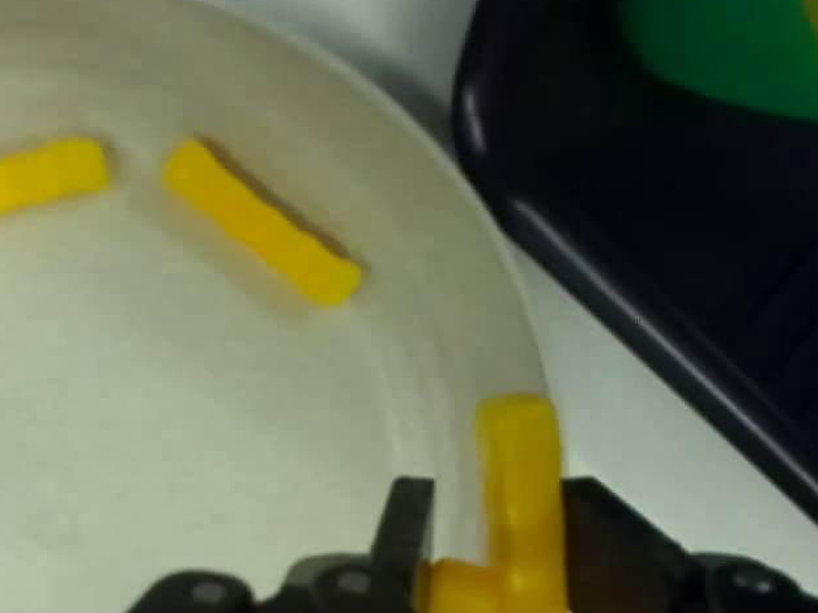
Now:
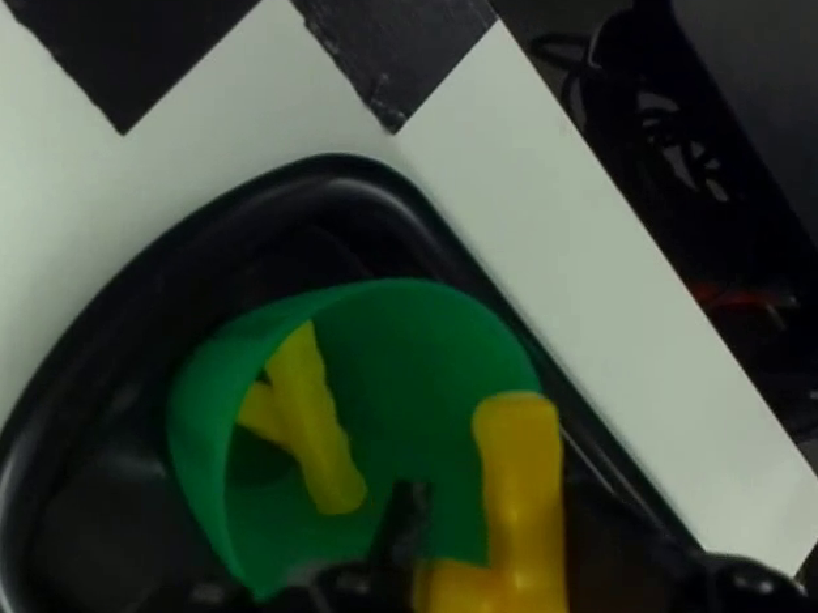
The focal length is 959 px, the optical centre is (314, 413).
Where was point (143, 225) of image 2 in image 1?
out of view
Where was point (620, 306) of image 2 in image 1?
out of view
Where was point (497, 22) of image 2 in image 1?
out of view
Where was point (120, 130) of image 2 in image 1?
out of view
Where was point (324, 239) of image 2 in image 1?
out of view
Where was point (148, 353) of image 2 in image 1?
out of view
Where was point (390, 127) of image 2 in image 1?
out of view
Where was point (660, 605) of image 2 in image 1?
on the gripper
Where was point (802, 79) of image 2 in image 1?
out of view
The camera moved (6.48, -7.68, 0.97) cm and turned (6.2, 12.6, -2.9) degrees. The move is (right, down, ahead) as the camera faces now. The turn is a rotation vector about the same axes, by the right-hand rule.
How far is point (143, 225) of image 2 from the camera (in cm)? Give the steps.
Same point in image 1: out of view, so can't triangulate
Depth ≈ 24.8 cm
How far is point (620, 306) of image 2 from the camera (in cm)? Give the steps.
Same point in image 1: out of view, so can't triangulate
Depth ≈ 31.9 cm
